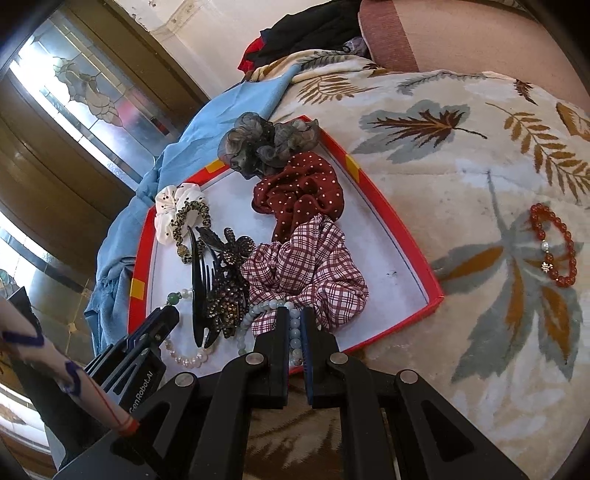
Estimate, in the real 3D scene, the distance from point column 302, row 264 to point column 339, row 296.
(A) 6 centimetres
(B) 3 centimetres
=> (B)
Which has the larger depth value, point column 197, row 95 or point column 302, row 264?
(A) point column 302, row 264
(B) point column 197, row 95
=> (B)
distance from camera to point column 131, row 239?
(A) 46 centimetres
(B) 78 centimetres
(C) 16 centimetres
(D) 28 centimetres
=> (D)
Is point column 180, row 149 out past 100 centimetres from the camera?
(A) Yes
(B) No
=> (B)
